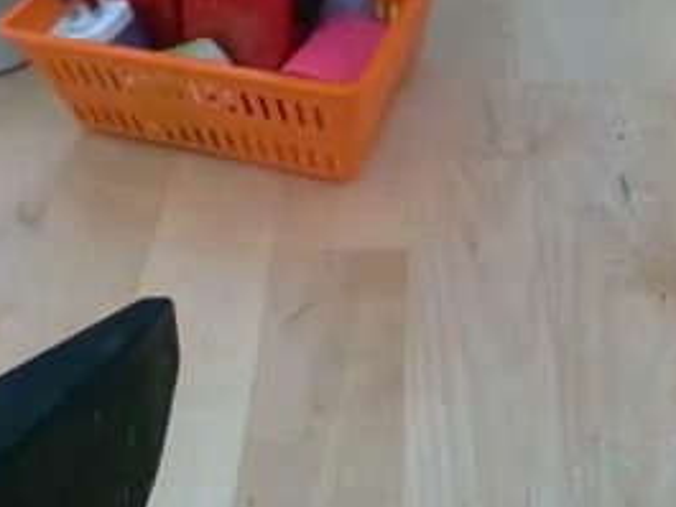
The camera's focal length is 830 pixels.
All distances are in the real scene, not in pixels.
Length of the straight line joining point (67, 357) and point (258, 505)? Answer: around 16.1 cm
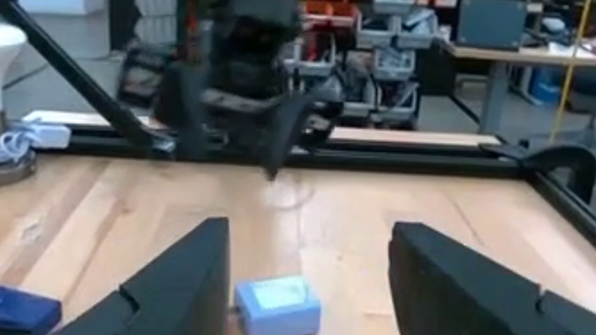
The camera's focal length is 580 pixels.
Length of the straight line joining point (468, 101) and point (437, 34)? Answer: around 191.6 cm
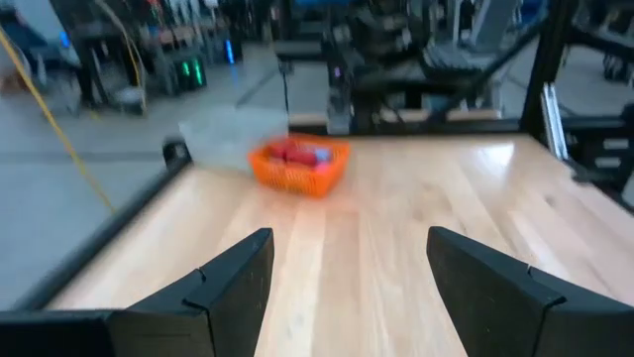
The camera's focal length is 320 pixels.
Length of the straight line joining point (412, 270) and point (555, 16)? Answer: around 54.8 cm
